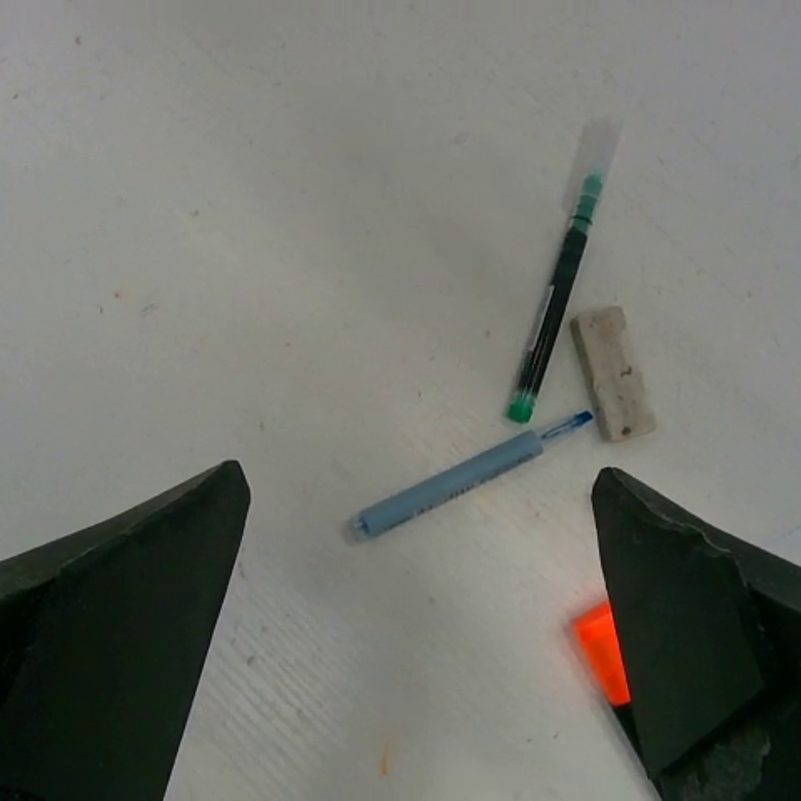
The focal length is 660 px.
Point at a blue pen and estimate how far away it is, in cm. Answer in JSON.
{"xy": [454, 488], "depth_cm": 25.6}
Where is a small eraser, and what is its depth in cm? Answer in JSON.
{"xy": [613, 372], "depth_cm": 26.5}
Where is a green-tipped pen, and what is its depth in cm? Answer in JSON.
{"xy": [554, 309], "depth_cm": 27.2}
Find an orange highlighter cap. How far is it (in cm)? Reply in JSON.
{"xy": [598, 651], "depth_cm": 24.5}
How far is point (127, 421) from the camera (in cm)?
25.5
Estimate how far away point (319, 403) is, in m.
0.263
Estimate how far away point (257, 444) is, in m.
0.258
